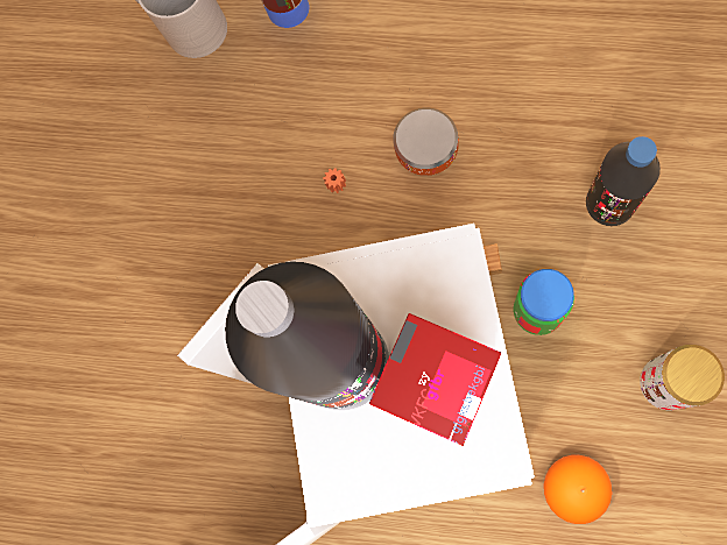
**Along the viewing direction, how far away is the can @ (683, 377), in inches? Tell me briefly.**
Somewhere near 33.7 in.

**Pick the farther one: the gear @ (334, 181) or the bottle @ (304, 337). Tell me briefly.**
The gear is the farther one.

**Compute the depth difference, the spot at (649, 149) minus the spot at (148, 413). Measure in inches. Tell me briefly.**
I'd say -8.0 in.

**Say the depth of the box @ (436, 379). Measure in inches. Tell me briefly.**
Its depth is about 21.5 in.

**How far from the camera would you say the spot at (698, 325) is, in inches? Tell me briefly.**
The camera is 38.7 in from the spot at (698, 325).

